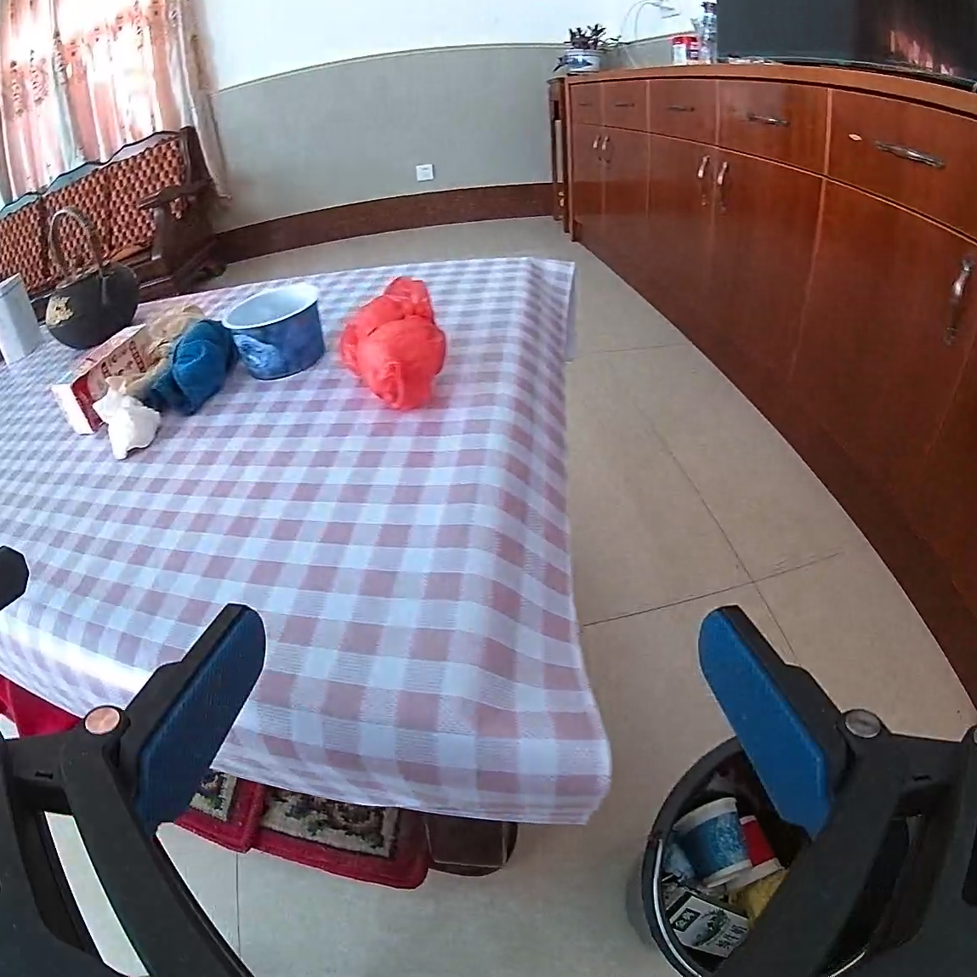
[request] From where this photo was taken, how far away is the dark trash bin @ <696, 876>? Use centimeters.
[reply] Looks like 36.4 cm.
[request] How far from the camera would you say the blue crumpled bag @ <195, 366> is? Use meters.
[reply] Somewhere near 0.356 m.
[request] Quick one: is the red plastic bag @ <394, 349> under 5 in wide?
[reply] Yes
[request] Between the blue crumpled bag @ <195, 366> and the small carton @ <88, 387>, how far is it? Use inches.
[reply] It's about 4.6 in.
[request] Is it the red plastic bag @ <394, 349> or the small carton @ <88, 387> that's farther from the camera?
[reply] The small carton is more distant.
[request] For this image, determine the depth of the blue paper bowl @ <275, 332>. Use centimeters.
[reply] Around 35.7 cm.
